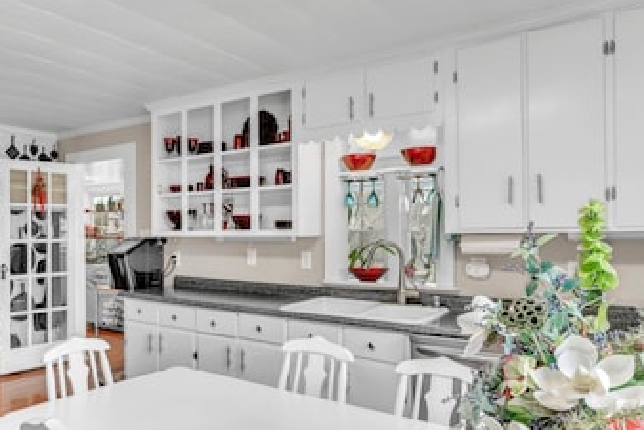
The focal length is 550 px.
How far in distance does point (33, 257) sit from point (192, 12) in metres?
3.33

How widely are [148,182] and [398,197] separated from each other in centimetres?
231

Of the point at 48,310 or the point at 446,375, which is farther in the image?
the point at 48,310

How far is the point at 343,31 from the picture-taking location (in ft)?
9.64

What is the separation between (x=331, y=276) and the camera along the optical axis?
12.0 feet

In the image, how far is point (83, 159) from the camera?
514 cm

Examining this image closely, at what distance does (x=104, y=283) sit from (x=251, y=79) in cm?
389

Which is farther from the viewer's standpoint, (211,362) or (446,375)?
(211,362)

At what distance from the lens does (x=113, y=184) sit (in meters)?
6.18

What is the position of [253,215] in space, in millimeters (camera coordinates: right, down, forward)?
(-489, 1, 3715)

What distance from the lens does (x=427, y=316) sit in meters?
3.05

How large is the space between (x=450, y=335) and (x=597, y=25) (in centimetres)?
156

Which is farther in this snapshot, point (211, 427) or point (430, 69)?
point (430, 69)

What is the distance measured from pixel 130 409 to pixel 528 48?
97.6 inches

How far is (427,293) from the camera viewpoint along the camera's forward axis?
3370mm

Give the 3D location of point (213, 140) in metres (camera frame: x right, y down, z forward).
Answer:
(-0.83, -0.55, 3.99)

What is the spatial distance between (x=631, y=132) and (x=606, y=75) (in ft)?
0.93

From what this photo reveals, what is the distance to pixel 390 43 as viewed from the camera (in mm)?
3167

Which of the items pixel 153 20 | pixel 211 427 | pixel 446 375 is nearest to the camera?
pixel 211 427

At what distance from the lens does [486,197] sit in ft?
9.84

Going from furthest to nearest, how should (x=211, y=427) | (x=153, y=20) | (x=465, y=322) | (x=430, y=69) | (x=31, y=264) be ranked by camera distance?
1. (x=31, y=264)
2. (x=430, y=69)
3. (x=153, y=20)
4. (x=211, y=427)
5. (x=465, y=322)

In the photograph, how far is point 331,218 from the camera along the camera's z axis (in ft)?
12.1

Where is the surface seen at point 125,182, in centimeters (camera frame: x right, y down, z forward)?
(-183, -30, 480)
